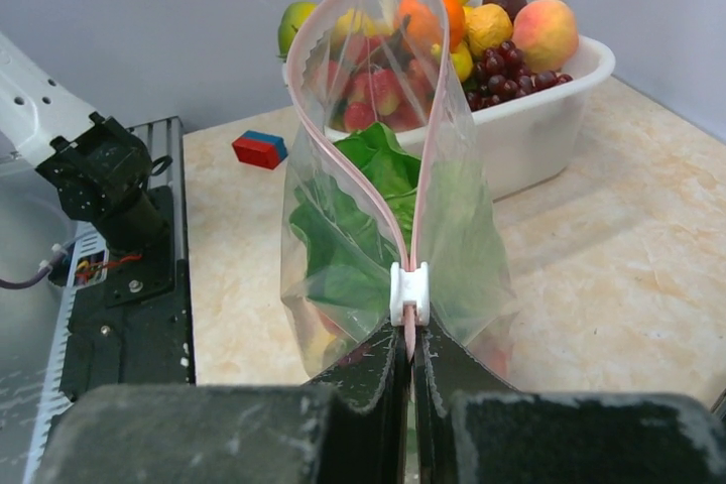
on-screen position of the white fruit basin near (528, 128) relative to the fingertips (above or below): above
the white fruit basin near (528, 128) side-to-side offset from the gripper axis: 115 millimetres right
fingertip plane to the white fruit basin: 309 millimetres
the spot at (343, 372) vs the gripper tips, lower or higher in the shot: lower
